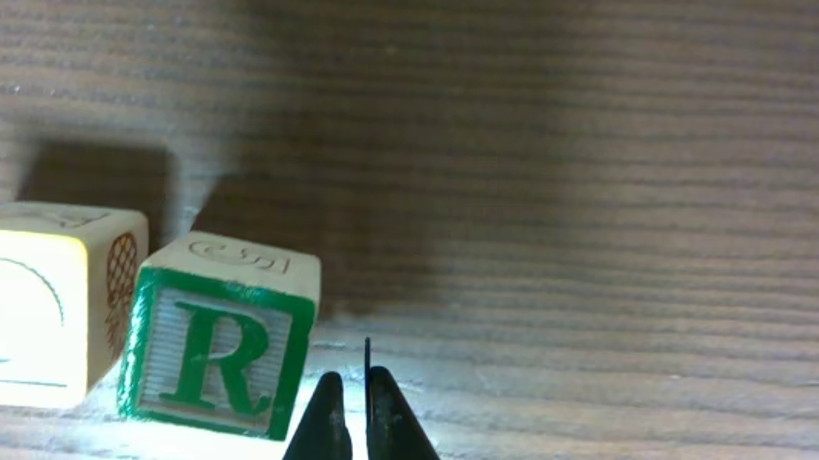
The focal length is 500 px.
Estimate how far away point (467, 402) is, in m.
0.12
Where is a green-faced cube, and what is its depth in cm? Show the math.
Position in the image: (224, 307)
Opposite edges: (132, 318), (305, 350)
Size in the image = √((305 − 132)² + (350 − 318)²) = 176 px
True size ≈ 2.9 cm
Depth = focal length × true size / size in the image = 500 × 2.9 / 176 = 8.2 cm
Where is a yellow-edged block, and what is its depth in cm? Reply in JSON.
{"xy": [17, 269], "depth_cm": 7.9}
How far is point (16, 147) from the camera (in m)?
0.10
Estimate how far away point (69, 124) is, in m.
0.10
